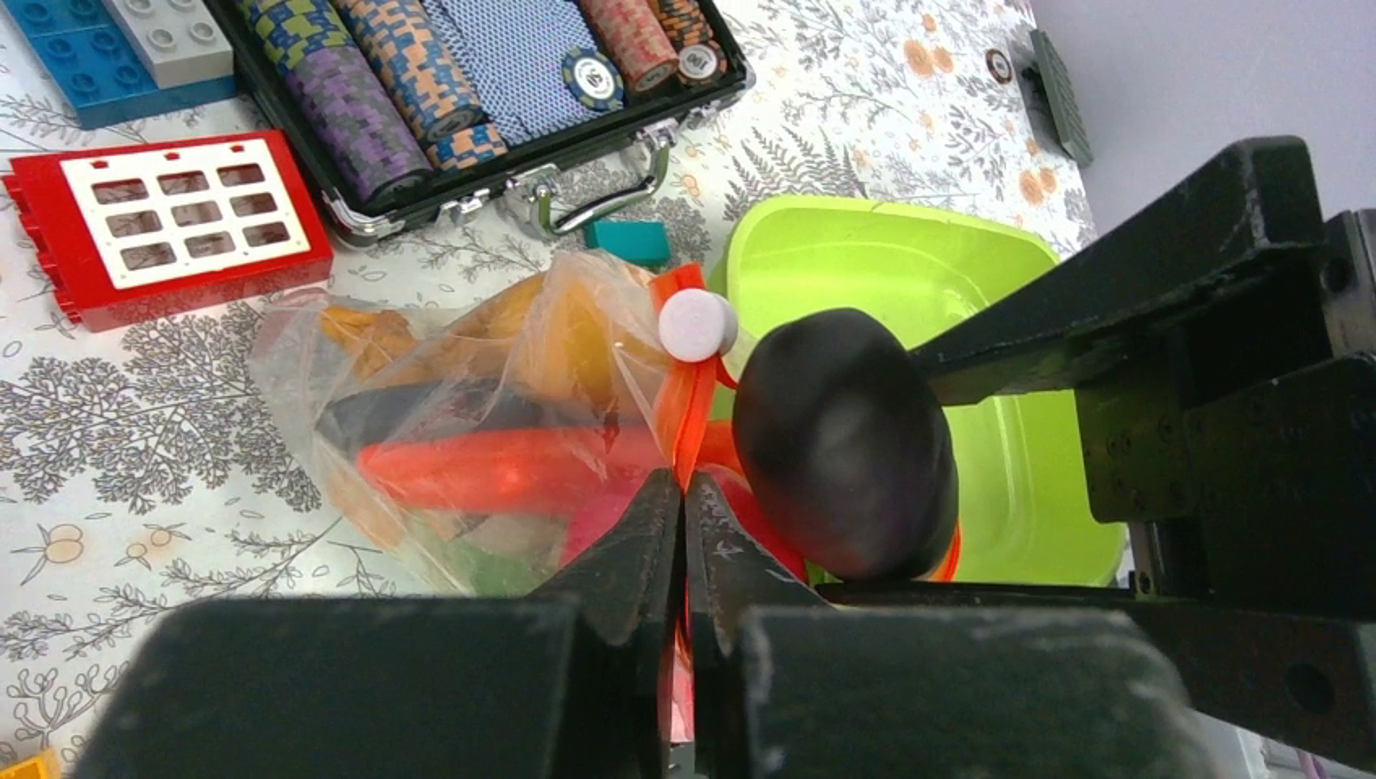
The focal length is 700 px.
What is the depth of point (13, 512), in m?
0.267
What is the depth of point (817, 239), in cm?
46.3
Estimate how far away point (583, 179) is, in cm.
43.5
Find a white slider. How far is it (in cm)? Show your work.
Location: (700, 325)
Opposite edges: (659, 326), (737, 326)
Size in the image = 737 - 659 = 78 px
Real size ~ 1.6 cm
Depth = focal length * real size / size in the image = 700 * 1.6 / 78 = 14.4 cm
